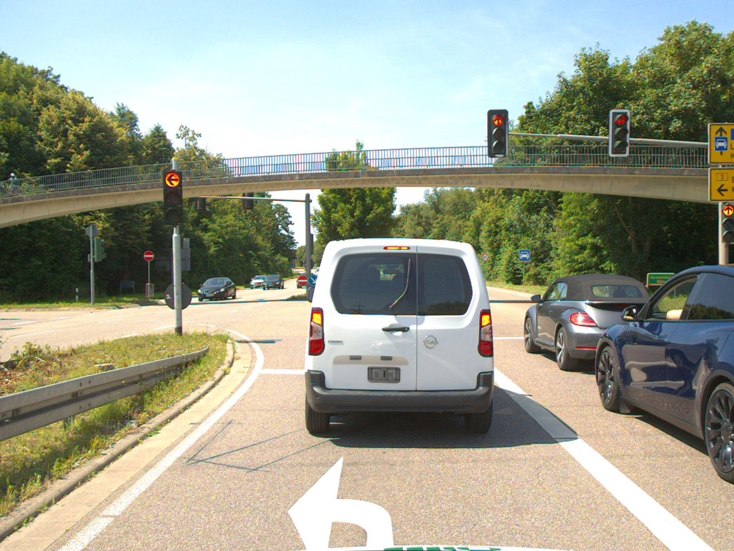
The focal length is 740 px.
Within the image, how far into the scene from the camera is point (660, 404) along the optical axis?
25.0ft

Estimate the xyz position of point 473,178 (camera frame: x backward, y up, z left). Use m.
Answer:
(-36.63, 4.59, -5.31)

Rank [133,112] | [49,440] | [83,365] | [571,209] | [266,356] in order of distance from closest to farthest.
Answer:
[49,440], [83,365], [266,356], [571,209], [133,112]

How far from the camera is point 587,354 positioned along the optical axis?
11067 mm

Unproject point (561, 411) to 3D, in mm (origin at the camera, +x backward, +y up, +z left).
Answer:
(-8178, -1440, -2173)

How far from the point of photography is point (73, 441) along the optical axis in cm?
631

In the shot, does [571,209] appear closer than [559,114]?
No

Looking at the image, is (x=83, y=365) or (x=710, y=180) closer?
(x=83, y=365)

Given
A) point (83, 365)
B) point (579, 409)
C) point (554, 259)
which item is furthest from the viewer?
point (554, 259)

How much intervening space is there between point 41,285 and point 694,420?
53140 millimetres

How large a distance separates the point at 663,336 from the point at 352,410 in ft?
9.96

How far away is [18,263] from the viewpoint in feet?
168

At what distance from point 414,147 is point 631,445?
31.0 m

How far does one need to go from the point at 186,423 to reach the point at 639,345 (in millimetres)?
4705

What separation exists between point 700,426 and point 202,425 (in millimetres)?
4576

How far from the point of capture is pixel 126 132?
62.6 metres

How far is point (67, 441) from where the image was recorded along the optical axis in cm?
629

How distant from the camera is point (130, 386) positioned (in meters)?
8.00

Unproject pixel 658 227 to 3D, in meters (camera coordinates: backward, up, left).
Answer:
(-46.65, 2.95, -18.73)

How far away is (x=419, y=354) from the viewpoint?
656 centimetres

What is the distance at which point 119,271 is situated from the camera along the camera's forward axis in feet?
241

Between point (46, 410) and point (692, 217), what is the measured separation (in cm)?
4857

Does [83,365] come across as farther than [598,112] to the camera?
No
